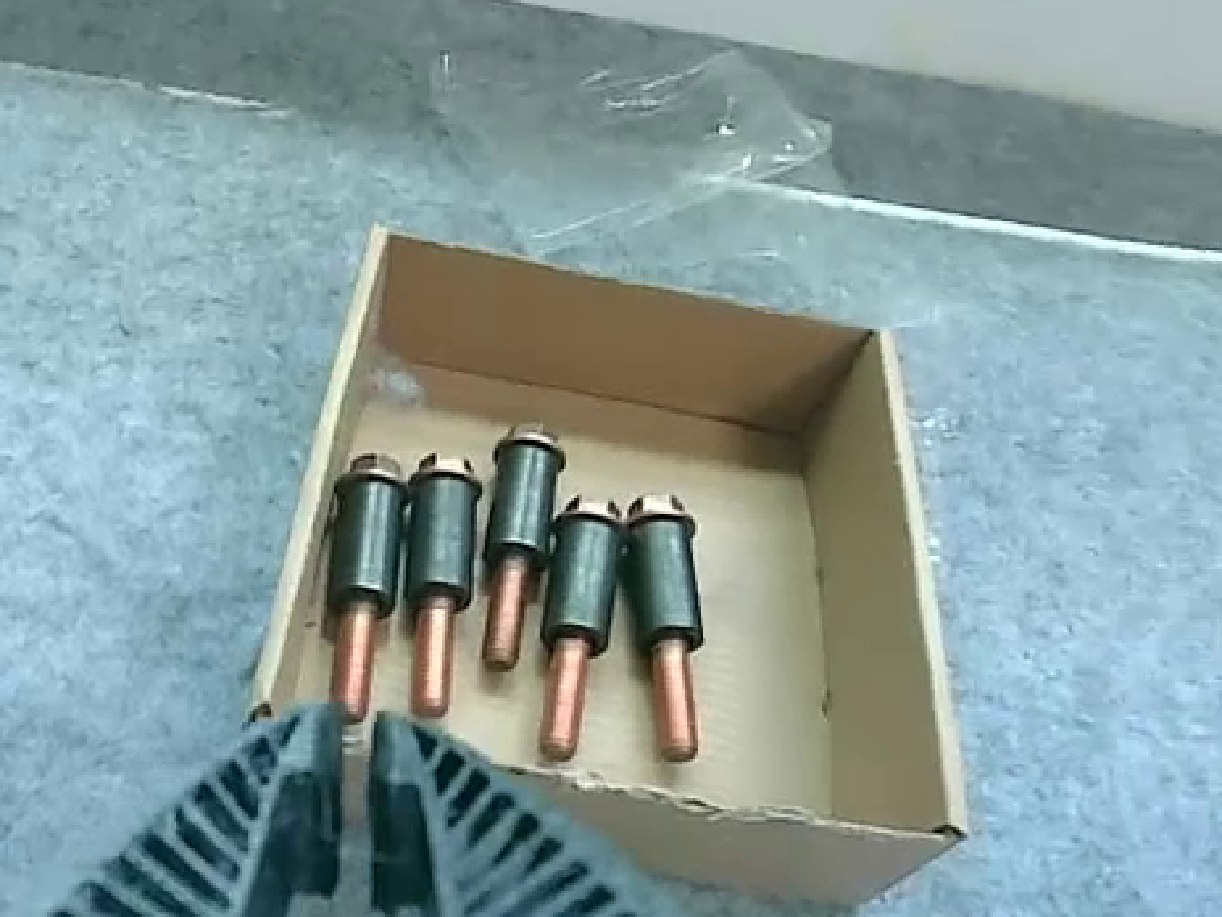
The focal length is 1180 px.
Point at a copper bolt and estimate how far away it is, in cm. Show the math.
Location: (672, 662)
Edge pixels: (668, 638), (678, 759)
Apparent size = √((678 - 668)² + (759 - 638)²) = 121 px
True size ≈ 3.1 cm
Distance = focal length × true size / apparent size = 1180 × 3.1 / 121 = 30.2 cm
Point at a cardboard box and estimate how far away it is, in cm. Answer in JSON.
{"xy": [749, 412], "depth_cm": 36.3}
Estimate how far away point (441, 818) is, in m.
0.109
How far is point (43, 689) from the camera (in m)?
0.285
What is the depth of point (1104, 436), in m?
0.392
